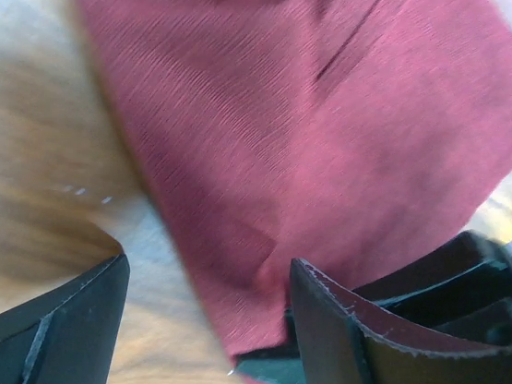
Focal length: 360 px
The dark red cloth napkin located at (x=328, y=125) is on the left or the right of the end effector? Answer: Right, that's it.
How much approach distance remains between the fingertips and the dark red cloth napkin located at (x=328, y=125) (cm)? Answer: The dark red cloth napkin located at (x=328, y=125): 5.4 cm.
